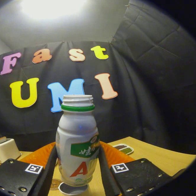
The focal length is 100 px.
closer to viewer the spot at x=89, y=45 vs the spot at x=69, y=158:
The spot at x=69, y=158.
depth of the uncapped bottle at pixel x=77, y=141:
0.089 meters.
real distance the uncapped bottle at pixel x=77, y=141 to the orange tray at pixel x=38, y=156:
0.053 meters.
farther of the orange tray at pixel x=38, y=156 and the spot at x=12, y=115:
The spot at x=12, y=115.
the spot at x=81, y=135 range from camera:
0.091 meters.
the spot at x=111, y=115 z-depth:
0.861 meters.
